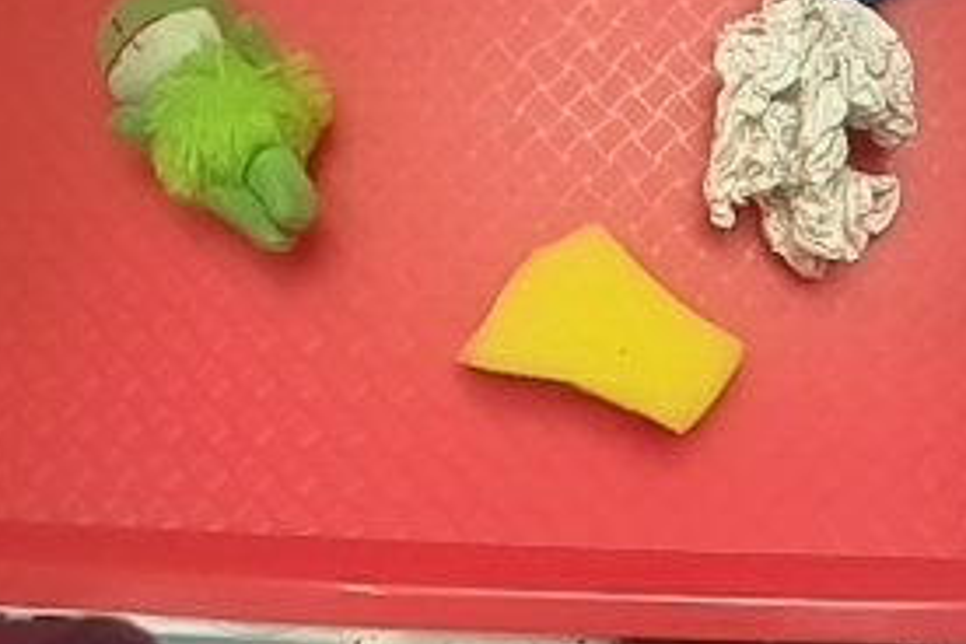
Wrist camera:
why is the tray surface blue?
It isn't blue, the tray is red.
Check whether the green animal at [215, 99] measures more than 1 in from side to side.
Yes
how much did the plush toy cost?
Can't tell its price from a photo.
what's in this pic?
A red textured tray holding a fuzzy green plush toy, a flat yellow piece that looks like foam or sponge, and a crumpled off-white object.
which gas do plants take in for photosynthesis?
Carbon dioxide
